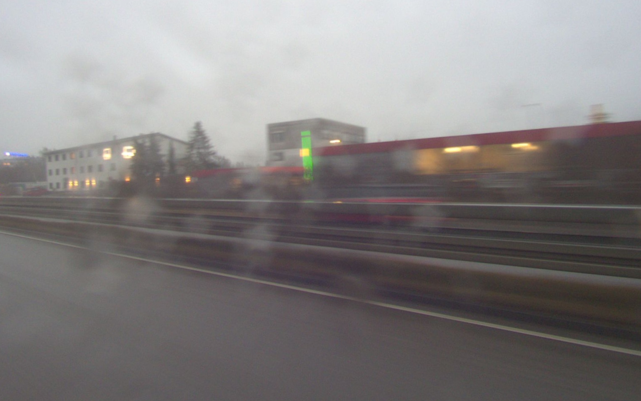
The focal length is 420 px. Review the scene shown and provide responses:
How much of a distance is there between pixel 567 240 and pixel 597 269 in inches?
35.3

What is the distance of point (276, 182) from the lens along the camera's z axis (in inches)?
1120

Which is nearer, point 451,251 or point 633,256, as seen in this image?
point 633,256

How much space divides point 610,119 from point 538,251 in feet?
113

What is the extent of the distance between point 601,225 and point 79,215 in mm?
13287

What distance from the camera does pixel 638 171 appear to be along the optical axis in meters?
16.5

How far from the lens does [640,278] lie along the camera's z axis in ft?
15.6

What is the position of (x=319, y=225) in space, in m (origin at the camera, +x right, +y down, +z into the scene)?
(-0.04, 0.46, 8.02)

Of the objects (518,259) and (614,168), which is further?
(614,168)

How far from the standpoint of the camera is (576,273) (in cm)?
513

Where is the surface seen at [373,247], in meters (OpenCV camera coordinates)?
(0.79, 0.69, 6.51)

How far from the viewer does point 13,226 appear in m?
15.7

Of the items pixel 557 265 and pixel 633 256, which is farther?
pixel 557 265

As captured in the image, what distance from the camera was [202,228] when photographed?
9.07 metres

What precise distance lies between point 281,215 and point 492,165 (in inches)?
579

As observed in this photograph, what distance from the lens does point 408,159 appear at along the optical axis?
2381 centimetres

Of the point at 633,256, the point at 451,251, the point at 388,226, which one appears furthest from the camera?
the point at 388,226

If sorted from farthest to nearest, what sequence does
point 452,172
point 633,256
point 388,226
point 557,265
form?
point 452,172 → point 388,226 → point 557,265 → point 633,256

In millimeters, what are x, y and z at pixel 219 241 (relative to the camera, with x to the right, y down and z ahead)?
(-2441, 972, 10054)

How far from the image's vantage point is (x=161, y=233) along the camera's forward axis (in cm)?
1128

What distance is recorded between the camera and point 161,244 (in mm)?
10388

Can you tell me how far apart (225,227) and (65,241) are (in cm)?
667

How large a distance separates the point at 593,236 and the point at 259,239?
512 centimetres
